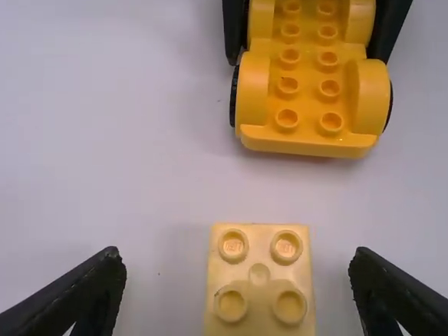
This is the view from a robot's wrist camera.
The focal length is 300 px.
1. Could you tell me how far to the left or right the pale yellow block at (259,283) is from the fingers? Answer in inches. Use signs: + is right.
0.3
